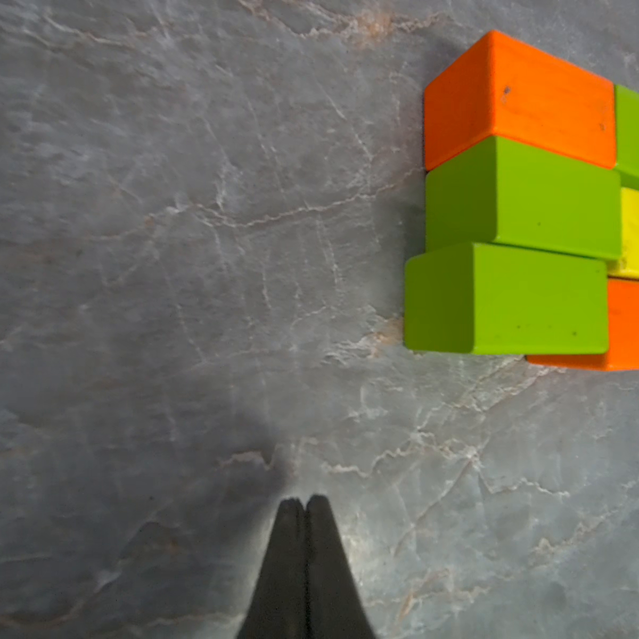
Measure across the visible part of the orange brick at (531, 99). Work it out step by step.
True span ≈ 6.4 cm
Opposite edges: (424, 101), (614, 99)
Apparent span = sqrt((614 - 424)^2 + (101 - 99)^2) = 190 px
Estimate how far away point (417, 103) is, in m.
0.131
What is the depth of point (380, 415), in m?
0.120
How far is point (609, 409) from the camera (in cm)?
16.6
